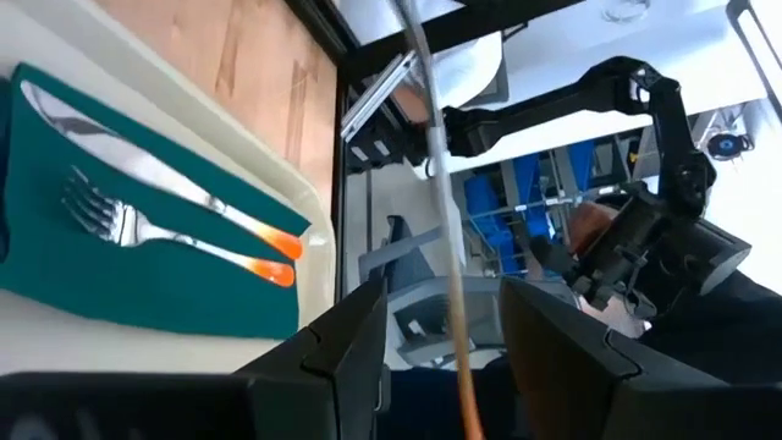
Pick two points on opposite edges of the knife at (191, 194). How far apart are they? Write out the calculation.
True span ≈ 22.1 cm
Endpoints: (25, 97), (299, 257)
Span in the image = √((299 − 25)² + (257 − 97)²) = 317 px
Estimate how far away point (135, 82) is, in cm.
25.4
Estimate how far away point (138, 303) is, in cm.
22.3
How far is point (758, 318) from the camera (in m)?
0.53
